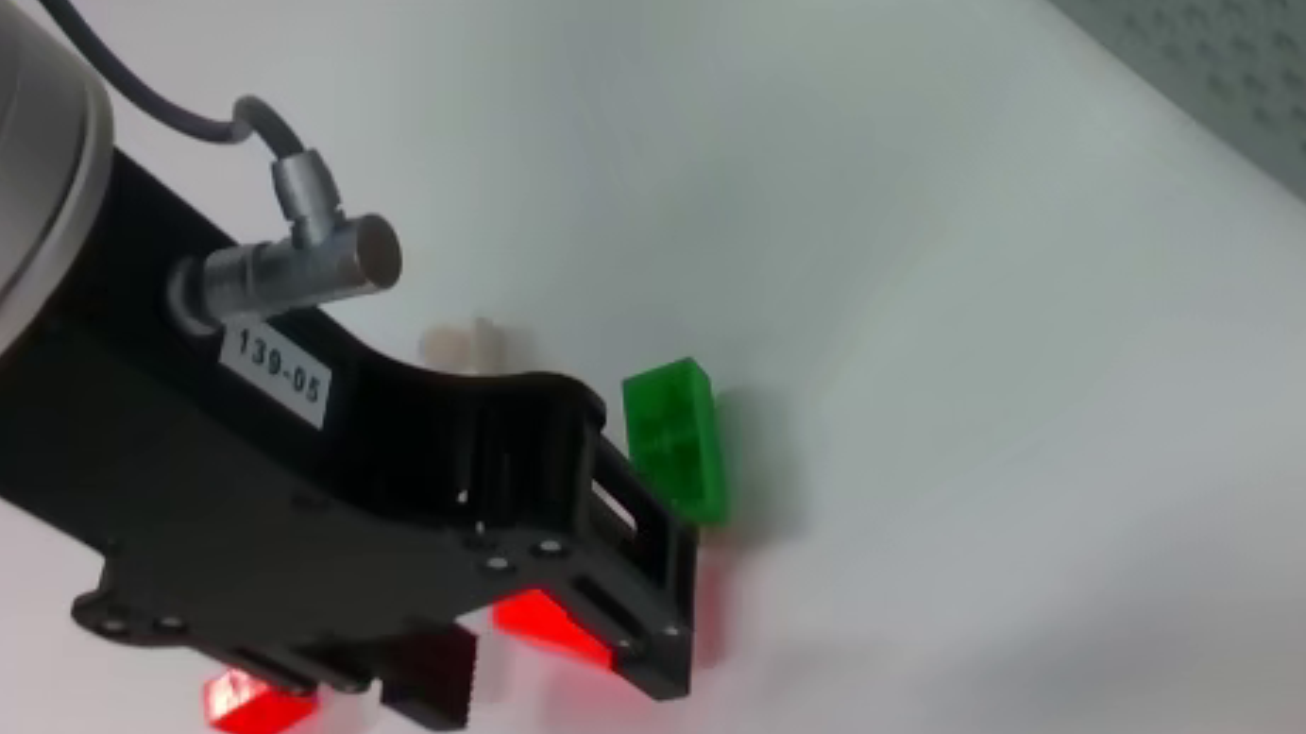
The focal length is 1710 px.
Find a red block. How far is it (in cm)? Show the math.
Location: (247, 707)
Endpoints: (206, 692), (294, 724)
Size in the image = √((294 - 206)² + (724 - 692)²) = 94 px
Physical size ≈ 1.9 cm
Depth = focal length × physical size / size in the image = 1710 × 1.9 / 94 = 34.6 cm
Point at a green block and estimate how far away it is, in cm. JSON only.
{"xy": [669, 409], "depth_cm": 33.4}
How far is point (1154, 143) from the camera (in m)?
0.329
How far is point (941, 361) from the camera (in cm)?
32.6
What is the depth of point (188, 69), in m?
0.464
